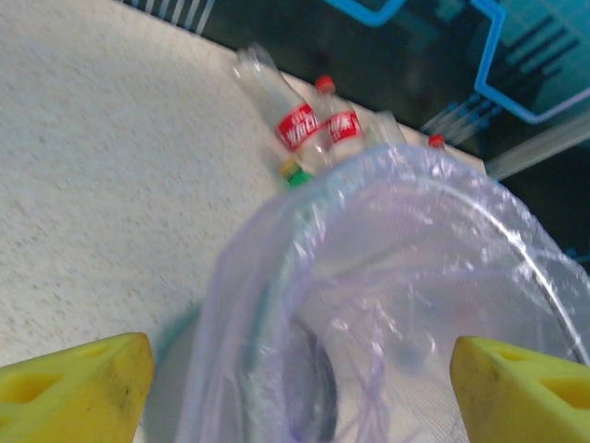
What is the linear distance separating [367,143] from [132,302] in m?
0.46

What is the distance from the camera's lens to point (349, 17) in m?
0.54

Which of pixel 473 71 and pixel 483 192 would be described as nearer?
pixel 483 192

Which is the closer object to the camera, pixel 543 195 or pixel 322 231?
pixel 322 231

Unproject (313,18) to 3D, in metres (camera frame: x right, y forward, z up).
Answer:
(0.028, 0.541, 0.305)

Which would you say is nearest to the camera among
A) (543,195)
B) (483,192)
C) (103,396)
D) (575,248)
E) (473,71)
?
(103,396)

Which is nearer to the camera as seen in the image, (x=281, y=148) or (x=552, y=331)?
(x=552, y=331)

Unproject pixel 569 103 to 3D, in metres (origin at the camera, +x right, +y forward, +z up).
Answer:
(0.562, 0.734, 0.243)

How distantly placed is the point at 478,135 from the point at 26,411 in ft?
3.02

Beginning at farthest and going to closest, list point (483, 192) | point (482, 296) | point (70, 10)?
point (70, 10) → point (482, 296) → point (483, 192)

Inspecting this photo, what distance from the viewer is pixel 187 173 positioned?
45.6cm

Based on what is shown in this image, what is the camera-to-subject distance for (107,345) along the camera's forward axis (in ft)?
0.27

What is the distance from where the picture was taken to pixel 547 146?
82.3cm

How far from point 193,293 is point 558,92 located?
78.0 cm

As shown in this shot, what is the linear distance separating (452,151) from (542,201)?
237 millimetres

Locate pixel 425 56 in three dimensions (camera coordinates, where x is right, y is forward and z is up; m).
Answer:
(0.224, 0.617, 0.283)

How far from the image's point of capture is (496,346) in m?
0.08

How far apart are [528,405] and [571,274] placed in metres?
0.21

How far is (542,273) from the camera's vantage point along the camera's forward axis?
228mm

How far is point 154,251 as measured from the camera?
0.40m

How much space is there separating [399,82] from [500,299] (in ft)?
1.73

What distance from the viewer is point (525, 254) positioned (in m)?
0.23

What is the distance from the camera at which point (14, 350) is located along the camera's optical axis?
0.30 m
